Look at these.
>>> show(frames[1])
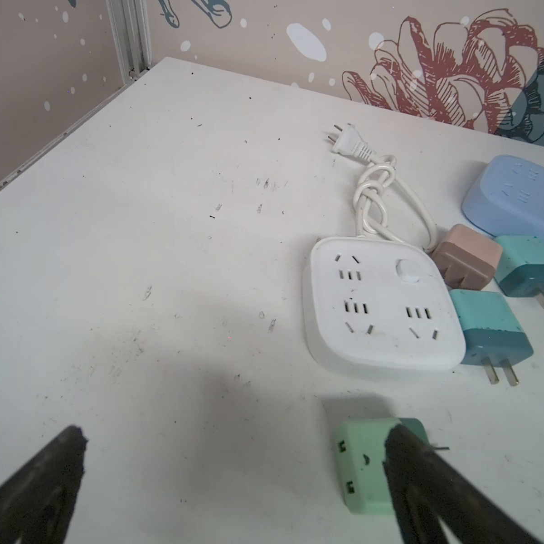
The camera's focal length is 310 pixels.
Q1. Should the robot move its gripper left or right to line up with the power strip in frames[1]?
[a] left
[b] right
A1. b

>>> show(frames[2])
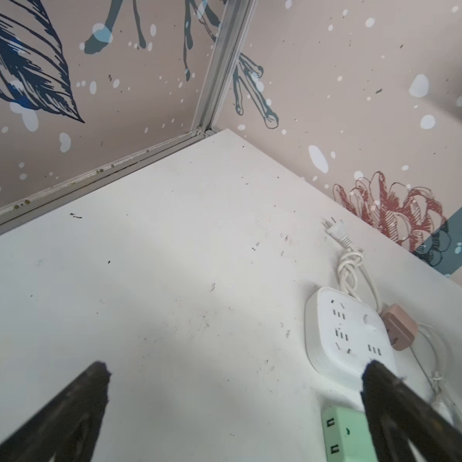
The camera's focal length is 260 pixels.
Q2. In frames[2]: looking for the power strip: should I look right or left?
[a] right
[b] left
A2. a

